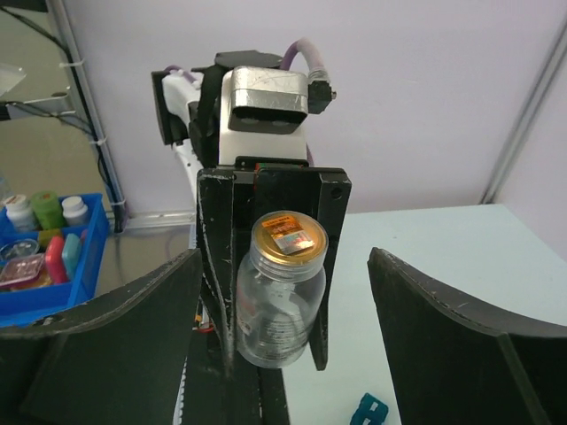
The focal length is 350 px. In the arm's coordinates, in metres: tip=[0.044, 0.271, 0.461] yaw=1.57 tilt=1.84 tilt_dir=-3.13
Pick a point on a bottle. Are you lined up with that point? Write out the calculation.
Bottle: at (280, 281)
Going straight down, the gripper lands at: (281, 341)
Gap right in the picture ~ -0.001 m
Gap up in the picture ~ 0.011 m
Picture right, in the arm's axes = (cos(yaw), sin(yaw)) = (cos(1.57), sin(1.57)) = (0.001, 1.000)
Picture up, in the arm's axes = (-sin(yaw), cos(yaw)) = (-1.000, 0.001)
Move = gap right * picture right + gap up * picture up = -0.001 * (0.001, 1.000) + 0.011 * (-1.000, 0.001) = (-0.011, -0.001) m
New position = tip + move = (0.044, 0.271) + (-0.011, -0.001) = (0.033, 0.270) m
Distance to move = sqrt((-0.011)**2 + (-0.001)**2) = 0.011 m
Lined up (within 0.02 m)? 0.011 < 0.02, so yes
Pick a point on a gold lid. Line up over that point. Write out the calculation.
Gold lid: at (268, 248)
Going straight down, the gripper lands at: (281, 341)
Gap right in the picture ~ -0.007 m
Gap up in the picture ~ 0.019 m
Picture right, in the arm's axes = (cos(yaw), sin(yaw)) = (cos(1.57), sin(1.57)) = (0.001, 1.000)
Picture up, in the arm's axes = (-sin(yaw), cos(yaw)) = (-1.000, 0.001)
Move = gap right * picture right + gap up * picture up = -0.007 * (0.001, 1.000) + 0.019 * (-1.000, 0.001) = (-0.019, -0.007) m
New position = tip + move = (0.044, 0.271) + (-0.019, -0.007) = (0.025, 0.264) m
Distance to move = sqrt((-0.019)**2 + (-0.007)**2) = 0.02025 m
Lined up already (within 0.02 m)? 0.02025 >= 0.02, so no
